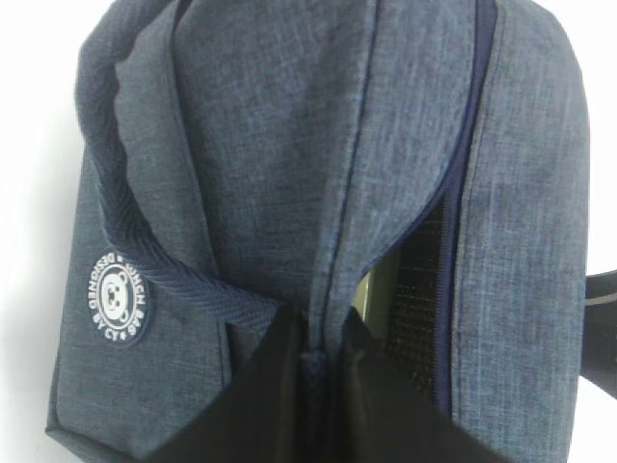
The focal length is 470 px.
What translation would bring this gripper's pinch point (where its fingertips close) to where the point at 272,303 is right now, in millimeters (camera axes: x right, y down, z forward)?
(-12, -12, 6)

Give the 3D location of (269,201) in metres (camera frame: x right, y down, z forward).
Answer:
(-0.011, -0.004, 0.130)

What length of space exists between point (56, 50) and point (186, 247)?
0.166 m

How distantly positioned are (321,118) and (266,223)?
0.109 ft

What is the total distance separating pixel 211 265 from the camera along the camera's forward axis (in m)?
0.143

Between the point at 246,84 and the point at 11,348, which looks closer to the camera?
the point at 246,84

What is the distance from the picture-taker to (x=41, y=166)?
0.243m

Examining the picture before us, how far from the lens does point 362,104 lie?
0.104 m

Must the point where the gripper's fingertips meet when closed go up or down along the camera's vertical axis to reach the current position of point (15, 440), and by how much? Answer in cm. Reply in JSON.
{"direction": "down", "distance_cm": 7.4}

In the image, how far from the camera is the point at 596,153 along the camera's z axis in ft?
1.589

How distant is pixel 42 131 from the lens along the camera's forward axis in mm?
244

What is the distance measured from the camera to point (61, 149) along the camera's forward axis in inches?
9.77

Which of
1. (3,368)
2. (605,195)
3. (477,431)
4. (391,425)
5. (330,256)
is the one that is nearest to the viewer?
(391,425)

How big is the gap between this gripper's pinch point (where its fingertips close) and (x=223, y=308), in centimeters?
2.9

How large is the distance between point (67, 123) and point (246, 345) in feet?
0.565

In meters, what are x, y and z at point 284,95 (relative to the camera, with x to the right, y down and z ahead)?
(-0.006, -0.032, 0.125)

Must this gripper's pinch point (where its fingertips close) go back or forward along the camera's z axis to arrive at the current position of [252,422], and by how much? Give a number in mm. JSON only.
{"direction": "back", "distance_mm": 48}

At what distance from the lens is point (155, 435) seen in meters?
0.175

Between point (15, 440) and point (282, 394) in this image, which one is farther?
point (15, 440)

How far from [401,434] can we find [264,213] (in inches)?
2.96

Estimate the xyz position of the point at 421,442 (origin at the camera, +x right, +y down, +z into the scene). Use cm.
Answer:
(1.6, 3.1, 6.6)

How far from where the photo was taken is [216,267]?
142 mm

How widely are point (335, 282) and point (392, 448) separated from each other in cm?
4.1

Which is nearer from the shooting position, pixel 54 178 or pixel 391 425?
pixel 391 425

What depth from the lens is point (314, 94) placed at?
0.391 feet

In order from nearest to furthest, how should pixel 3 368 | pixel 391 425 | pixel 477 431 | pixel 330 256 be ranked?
pixel 391 425, pixel 330 256, pixel 477 431, pixel 3 368

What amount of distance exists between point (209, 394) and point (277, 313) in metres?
0.060
